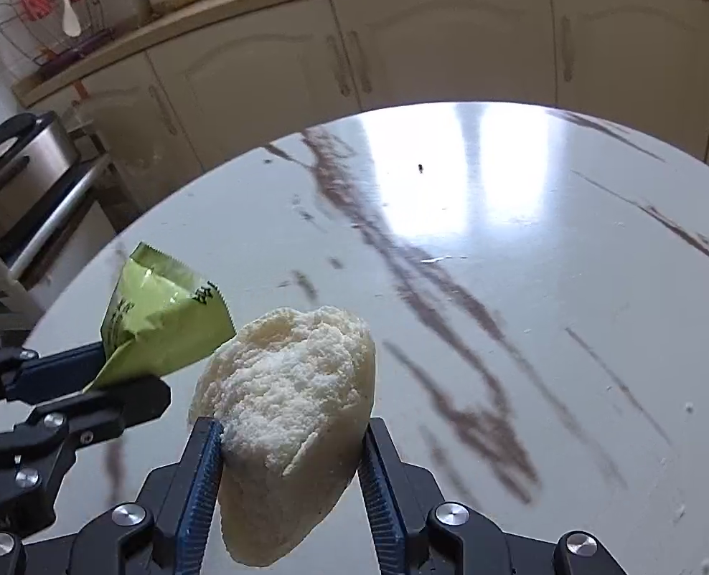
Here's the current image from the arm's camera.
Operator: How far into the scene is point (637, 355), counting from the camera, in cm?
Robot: Somewhere near 16.7 centimetres.
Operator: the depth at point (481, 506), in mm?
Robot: Its depth is about 141 millimetres.
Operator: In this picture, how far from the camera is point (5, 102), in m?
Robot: 0.817 metres or so.
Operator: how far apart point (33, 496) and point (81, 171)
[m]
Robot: The distance is about 0.914 metres.
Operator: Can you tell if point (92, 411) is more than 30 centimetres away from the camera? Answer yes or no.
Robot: No.
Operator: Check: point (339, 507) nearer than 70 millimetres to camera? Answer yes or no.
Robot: No.
